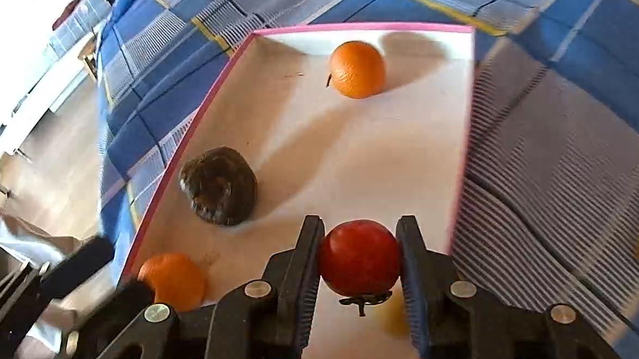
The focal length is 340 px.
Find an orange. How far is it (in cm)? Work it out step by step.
Position in the image: (355, 63)
Edge pixels: (357, 41), (357, 98)
Apparent span = 98 - 41 = 57 px
Real span ≈ 3.8 cm
Distance from the camera = focal length × real span / apparent span = 340 × 3.8 / 57 = 22.7 cm
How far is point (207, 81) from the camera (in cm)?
29.6
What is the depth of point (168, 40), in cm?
39.7
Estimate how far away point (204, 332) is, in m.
0.07
